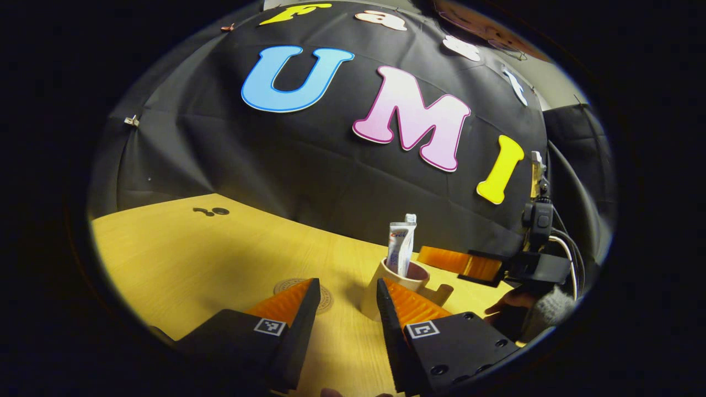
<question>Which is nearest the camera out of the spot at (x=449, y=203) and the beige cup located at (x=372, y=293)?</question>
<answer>I'd say the beige cup located at (x=372, y=293).</answer>
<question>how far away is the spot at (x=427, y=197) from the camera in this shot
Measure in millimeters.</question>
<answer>It's about 538 mm away.</answer>
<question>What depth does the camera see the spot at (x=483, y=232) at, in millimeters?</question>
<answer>About 600 mm.</answer>
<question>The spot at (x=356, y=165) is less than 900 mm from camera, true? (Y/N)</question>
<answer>Y</answer>
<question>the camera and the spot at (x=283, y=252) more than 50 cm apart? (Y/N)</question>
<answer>N</answer>
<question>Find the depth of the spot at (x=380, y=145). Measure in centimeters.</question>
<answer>Estimated at 47.7 cm.</answer>
